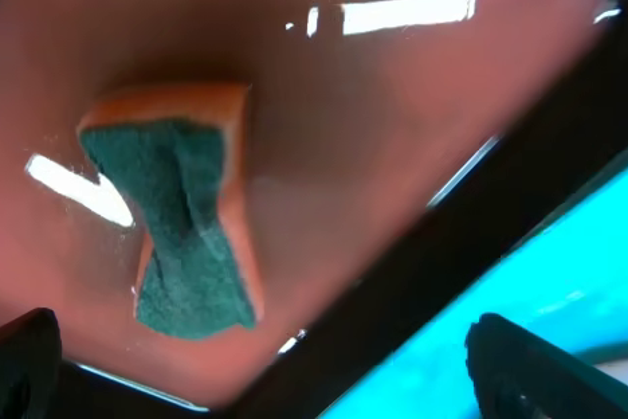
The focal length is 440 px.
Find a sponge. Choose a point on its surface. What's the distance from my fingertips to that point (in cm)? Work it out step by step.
Where the fingertips would meet: at (262, 333), depth ≈ 9.5 cm
Sponge: at (161, 132), depth ≈ 12.7 cm
Ahead = object depth - fingertip depth = 12.7 - 9.5 = 3.2 cm
Right of the fingertips ≈ -3.0 cm
Down from the fingertips ≈ -4.7 cm
Total distance = √(ahead² + right² + down²) = √(3.2² + (-3.0)² + (-4.7)²) = 6.4 cm
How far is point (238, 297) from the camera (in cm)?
16.1
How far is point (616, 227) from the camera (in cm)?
18.9
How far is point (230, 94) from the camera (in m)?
0.14
